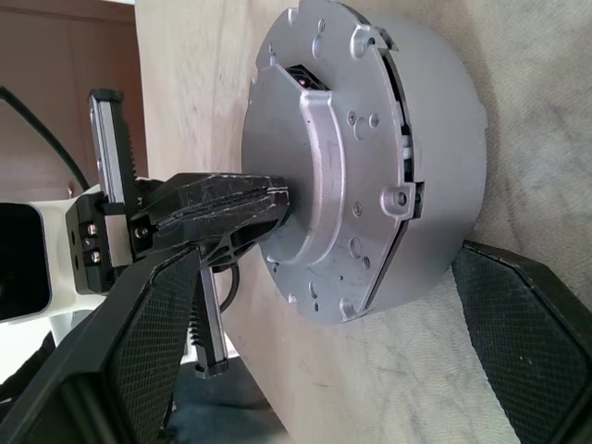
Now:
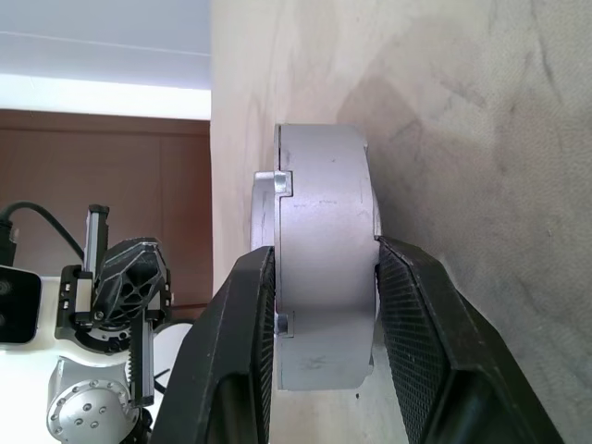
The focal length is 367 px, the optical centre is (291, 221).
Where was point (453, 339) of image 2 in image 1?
on the gripper
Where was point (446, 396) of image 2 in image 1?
on the gripper
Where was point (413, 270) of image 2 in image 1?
on the gripper
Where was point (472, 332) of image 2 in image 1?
on the gripper
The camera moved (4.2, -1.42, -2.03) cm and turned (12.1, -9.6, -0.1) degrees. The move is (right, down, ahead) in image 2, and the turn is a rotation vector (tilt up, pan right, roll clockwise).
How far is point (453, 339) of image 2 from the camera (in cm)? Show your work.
Same point in image 1: it moves with the camera, so can't triangulate
Depth by eye ≈ 6.1 cm
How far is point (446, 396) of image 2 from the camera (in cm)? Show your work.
Same point in image 1: it moves with the camera, so can't triangulate
Depth by eye ≈ 6.0 cm
